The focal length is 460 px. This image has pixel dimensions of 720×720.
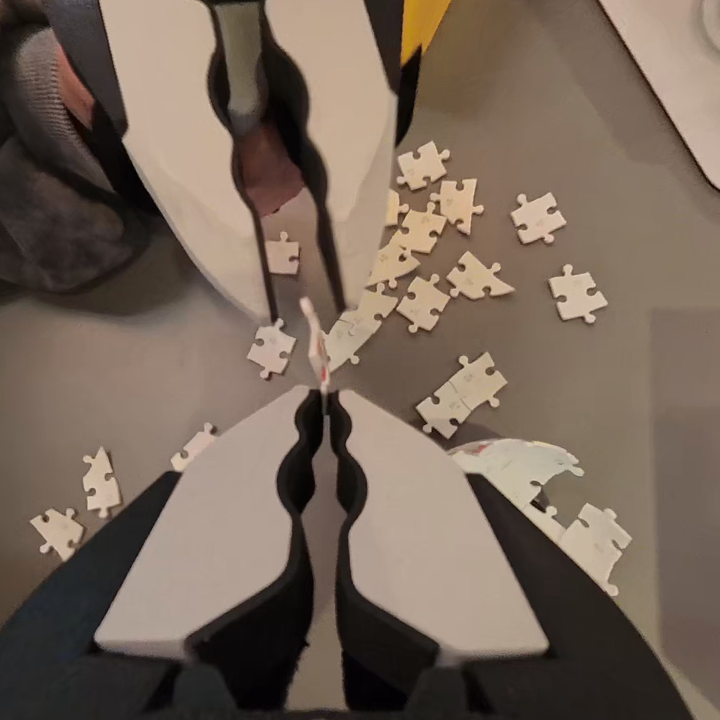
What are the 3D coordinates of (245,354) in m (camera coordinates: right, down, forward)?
(-0.080, 0.000, 0.315)

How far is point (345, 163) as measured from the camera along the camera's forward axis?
12.6cm

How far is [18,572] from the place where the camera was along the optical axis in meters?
0.274

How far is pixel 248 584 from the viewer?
0.214 ft

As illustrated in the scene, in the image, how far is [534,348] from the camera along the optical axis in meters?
0.309

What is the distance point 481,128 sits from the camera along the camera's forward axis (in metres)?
0.357

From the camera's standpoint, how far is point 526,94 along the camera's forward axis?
36.3 cm

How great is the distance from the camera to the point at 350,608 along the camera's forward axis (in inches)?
2.55

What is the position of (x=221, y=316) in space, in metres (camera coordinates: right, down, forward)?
(-0.099, -0.026, 0.323)

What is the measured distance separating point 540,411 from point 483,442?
0.338 feet

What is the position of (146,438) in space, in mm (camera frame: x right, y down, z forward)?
(-147, 56, 299)

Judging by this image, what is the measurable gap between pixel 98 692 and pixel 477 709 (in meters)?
0.048

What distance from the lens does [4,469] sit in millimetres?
295

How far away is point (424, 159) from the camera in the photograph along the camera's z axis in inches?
13.75

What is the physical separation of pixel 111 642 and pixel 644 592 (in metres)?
0.304

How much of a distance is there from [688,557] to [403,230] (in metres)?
0.267
